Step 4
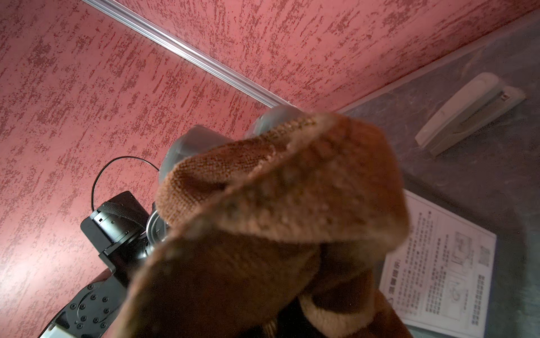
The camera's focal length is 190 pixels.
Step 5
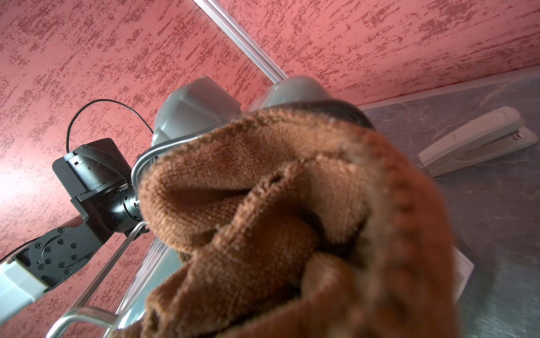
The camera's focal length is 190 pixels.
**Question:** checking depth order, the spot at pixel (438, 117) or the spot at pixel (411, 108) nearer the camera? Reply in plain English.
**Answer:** That would be the spot at pixel (438, 117).

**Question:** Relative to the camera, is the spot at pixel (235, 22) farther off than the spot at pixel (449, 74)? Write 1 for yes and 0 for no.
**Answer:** 1

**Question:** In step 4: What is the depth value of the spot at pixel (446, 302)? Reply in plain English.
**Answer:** It's roughly 0.135 metres from the lens.

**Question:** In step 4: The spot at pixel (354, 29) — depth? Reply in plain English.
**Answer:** 0.365 metres from the camera.

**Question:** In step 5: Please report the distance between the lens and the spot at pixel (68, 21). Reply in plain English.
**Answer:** 0.456 metres from the camera.

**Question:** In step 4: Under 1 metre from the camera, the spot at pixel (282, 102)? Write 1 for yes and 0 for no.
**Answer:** 1

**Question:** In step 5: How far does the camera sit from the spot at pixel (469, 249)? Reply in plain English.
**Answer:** Roughly 0.215 metres.

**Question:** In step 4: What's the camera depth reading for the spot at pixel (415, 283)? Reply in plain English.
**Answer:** Depth: 0.128 metres.

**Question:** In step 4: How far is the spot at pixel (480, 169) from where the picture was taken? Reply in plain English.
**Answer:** Roughly 0.231 metres from the viewpoint.

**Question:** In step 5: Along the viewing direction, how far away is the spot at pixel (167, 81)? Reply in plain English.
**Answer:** It's about 0.547 metres away.

